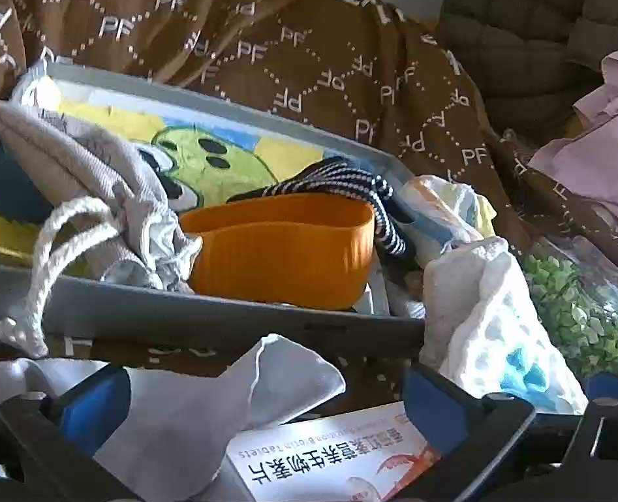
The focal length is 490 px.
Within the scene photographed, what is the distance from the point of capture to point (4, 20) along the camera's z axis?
1.082 ft

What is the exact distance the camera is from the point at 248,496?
4.63 inches

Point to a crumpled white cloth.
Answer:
(191, 418)

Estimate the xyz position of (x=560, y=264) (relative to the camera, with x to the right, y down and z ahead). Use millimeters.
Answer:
(211, 11, 371)

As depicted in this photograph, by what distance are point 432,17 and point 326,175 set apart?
109.1 cm

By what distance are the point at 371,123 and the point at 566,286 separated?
29.6 centimetres

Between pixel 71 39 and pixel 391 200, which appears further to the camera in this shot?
pixel 71 39

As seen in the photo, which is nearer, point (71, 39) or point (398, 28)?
point (71, 39)

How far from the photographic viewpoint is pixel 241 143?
419 mm

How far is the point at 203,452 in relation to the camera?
12.8cm

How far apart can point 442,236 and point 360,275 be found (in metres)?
0.083

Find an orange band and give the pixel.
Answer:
(282,254)

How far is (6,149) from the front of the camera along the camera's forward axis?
0.201 m

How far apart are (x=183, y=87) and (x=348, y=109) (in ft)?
0.661

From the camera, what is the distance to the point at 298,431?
5.87 inches

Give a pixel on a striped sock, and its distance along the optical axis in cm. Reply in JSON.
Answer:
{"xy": [348, 189], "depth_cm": 23.9}

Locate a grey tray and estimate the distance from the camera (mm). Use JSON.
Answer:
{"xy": [158, 307], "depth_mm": 188}

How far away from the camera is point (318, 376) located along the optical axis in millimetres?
159

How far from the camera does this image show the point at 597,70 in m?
0.637

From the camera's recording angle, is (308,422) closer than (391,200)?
Yes

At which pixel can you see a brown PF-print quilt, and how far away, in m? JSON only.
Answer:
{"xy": [198, 19], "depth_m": 0.450}

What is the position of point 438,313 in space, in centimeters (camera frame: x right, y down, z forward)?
(6.4, 3.1, 23.4)

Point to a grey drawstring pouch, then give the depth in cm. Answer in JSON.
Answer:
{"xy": [93, 189], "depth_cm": 18.0}
